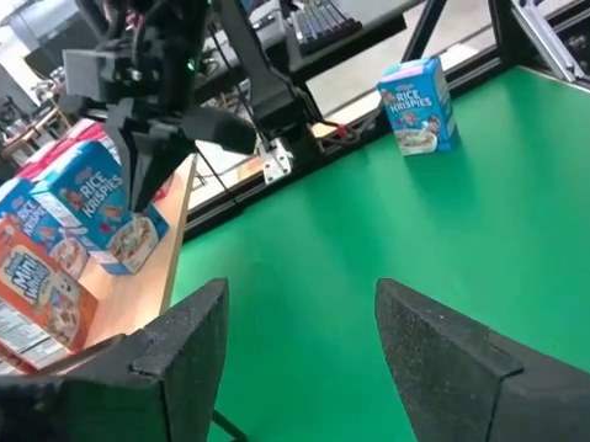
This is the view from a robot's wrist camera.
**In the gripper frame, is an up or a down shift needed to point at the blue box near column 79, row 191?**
Move down.

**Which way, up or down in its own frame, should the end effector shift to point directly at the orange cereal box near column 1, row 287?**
Go down.

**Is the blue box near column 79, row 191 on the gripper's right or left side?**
The answer is left.

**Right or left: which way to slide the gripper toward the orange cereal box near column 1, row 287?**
Pretty sure it's left.

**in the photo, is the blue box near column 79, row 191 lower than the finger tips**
No.

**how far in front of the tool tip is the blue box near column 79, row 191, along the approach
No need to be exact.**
26 cm along the approach axis.

